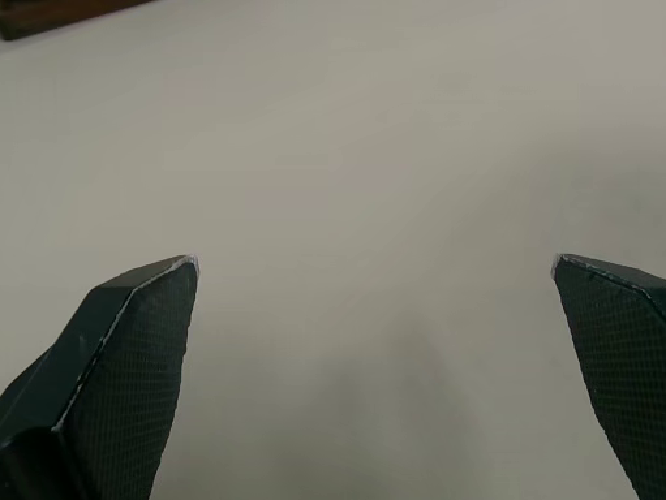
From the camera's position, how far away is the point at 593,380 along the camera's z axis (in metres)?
0.089

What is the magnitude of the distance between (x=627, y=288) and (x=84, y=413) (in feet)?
0.255

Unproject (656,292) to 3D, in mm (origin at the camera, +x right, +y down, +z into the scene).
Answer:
(47, 6, 76)

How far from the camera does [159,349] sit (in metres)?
0.081

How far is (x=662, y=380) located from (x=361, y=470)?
3.10 inches

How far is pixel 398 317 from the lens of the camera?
0.165 m

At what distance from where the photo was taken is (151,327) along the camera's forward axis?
0.078m

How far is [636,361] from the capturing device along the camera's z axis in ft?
0.252

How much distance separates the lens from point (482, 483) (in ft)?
0.403

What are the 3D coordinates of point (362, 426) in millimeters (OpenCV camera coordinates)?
(8, 47, 139)

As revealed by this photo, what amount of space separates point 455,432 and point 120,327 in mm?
98

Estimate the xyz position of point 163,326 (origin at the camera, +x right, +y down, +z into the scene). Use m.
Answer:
(-0.027, 0.012, 0.083)

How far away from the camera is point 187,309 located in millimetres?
97

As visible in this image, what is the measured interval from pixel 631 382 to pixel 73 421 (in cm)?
7.7

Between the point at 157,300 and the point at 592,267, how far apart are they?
0.242 feet

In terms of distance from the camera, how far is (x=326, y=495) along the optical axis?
0.402ft

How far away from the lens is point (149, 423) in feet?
0.247
